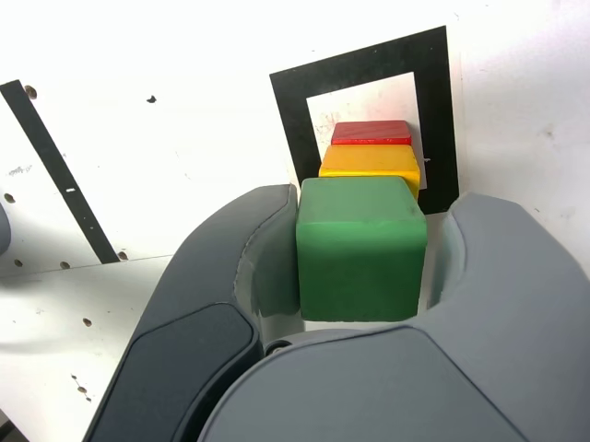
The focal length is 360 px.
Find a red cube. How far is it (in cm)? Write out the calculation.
Position in the image: (372, 133)
Edges: (333, 132), (410, 132)
Apparent size = 410 - 333 = 77 px
True size ≈ 4.0 cm
Depth = focal length × true size / apparent size = 360 × 4.0 / 77 = 18.7 cm
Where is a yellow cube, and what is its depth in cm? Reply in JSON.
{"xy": [369, 164], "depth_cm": 15.2}
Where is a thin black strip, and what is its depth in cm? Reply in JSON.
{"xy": [55, 166], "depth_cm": 27.1}
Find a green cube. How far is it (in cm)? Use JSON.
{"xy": [359, 249], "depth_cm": 10.7}
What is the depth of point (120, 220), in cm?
28.4
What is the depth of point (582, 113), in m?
0.191
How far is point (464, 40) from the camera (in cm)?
18.6
